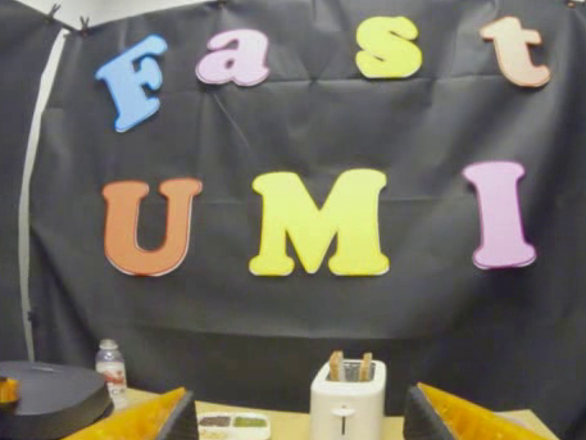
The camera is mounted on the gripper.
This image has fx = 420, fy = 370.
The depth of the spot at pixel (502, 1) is 1118 mm.
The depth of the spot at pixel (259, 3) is 1219 mm.
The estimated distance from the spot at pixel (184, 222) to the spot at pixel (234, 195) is 162 mm.
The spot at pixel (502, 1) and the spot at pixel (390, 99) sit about 668 mm from each other.
